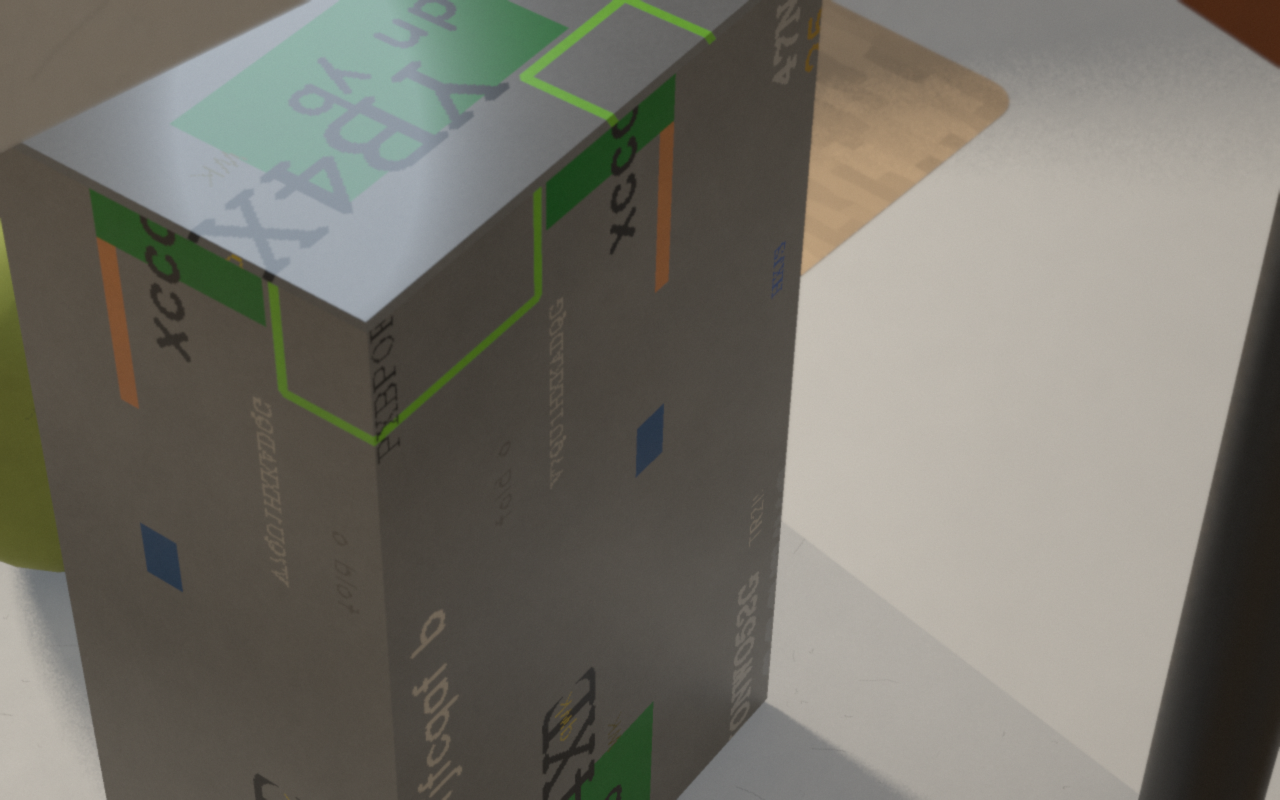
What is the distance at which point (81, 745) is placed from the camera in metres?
0.481

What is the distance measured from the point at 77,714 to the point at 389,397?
0.581 ft

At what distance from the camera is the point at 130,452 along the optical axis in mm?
371

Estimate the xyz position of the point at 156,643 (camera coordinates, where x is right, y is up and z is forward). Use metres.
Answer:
(-0.069, -0.035, 0.398)

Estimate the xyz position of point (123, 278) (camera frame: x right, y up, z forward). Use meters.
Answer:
(-0.065, 0.015, 0.346)

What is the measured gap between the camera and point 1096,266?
3.306ft

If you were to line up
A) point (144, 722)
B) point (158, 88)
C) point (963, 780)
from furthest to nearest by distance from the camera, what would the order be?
1. point (963, 780)
2. point (144, 722)
3. point (158, 88)

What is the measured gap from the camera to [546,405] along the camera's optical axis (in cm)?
36.8

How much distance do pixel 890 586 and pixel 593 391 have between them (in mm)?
525

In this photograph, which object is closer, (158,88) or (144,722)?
(158,88)

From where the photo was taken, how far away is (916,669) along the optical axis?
1.630 feet

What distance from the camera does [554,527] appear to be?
38.6 cm

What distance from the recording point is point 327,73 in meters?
0.355

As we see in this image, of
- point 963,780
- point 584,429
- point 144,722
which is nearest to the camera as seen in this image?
point 584,429

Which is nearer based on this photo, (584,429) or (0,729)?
(584,429)

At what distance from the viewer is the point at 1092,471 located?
0.932m

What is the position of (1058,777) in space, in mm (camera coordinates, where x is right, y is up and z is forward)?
(72, -65, 480)

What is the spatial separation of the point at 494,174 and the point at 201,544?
0.070m

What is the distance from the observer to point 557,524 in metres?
0.387

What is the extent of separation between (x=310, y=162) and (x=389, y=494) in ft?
0.138

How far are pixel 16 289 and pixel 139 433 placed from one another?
0.081 feet

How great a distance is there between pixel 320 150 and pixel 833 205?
2.282ft
